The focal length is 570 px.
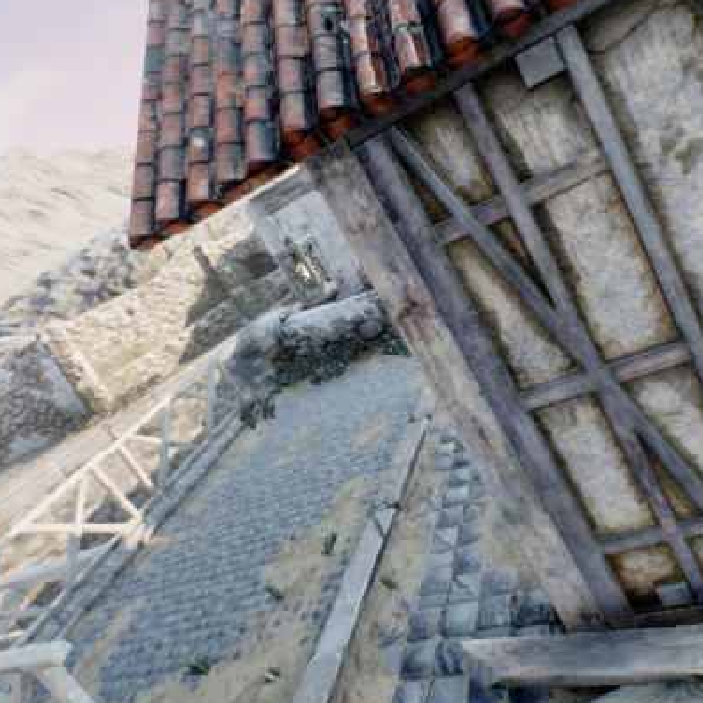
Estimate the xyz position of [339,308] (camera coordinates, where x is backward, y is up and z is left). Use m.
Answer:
(-10.01, 0.80, 0.16)

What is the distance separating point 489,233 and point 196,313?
798 inches

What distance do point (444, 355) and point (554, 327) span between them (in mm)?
521

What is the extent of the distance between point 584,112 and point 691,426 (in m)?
1.44

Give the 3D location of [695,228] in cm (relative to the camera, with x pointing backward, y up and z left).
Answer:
(-203, 48, -133)

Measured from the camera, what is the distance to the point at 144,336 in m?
20.4

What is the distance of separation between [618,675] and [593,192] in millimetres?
2315

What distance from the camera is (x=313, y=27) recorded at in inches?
92.2

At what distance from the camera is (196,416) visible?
17742mm

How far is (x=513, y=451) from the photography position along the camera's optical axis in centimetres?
274

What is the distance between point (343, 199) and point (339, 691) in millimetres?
3143

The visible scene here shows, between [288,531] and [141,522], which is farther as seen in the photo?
[141,522]

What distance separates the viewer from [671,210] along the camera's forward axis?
2.03m

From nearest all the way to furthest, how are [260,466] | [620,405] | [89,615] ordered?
1. [620,405]
2. [89,615]
3. [260,466]

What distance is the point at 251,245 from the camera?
75.9ft

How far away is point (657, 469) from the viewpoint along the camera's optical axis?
8.38ft

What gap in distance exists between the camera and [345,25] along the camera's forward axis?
2314 mm

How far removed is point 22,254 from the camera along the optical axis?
198ft

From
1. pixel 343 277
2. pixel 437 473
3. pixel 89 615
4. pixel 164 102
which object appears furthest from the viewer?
pixel 343 277

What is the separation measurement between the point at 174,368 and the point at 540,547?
725 inches

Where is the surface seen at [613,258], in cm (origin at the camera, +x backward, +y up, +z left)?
(-219, 38, -107)

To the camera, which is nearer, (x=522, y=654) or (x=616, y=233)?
(x=616, y=233)

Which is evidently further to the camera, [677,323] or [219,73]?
[219,73]
